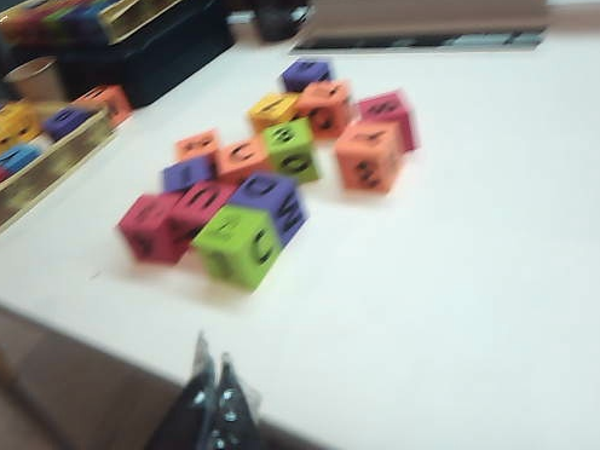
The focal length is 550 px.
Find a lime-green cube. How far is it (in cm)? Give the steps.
Position in the image: (240, 244)
Edges: (214, 276), (266, 213)
Apparent size = sqrt((266 - 214)^2 + (276 - 213)^2) = 82 px
Real size ≈ 7.4 cm
Depth = focal length * real size / apparent size = 550 * 7.4 / 82 = 49.6 cm
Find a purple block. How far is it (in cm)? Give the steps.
Position in the image: (272, 192)
Edges: (246, 180), (302, 223)
Apparent size = sqrt((302 - 246)^2 + (223 - 180)^2) = 71 px
Real size ≈ 6.7 cm
Depth = focal length * real size / apparent size = 550 * 6.7 / 71 = 51.9 cm
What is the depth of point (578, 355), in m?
0.352
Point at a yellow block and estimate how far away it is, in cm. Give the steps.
Position in the image: (275, 110)
Edges: (249, 119), (296, 100)
Apparent size = sqrt((296 - 249)^2 + (119 - 100)^2) = 51 px
Real size ≈ 6.0 cm
Depth = focal length * real size / apparent size = 550 * 6.0 / 51 = 64.7 cm
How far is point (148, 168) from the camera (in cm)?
71.2
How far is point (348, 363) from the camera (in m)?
0.394
